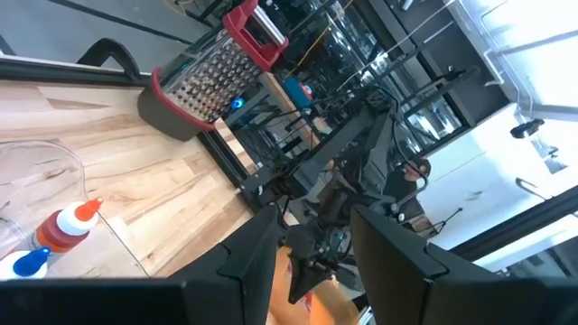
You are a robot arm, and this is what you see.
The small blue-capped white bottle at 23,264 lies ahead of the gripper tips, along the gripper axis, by 66 mm.
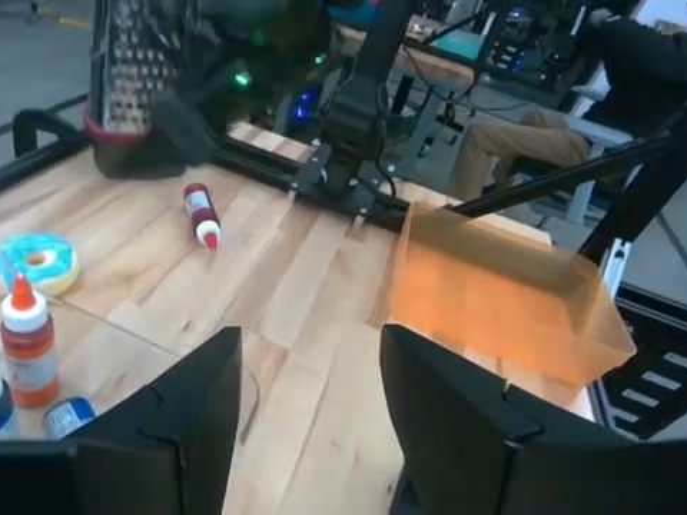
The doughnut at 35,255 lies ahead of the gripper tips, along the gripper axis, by 342 mm.
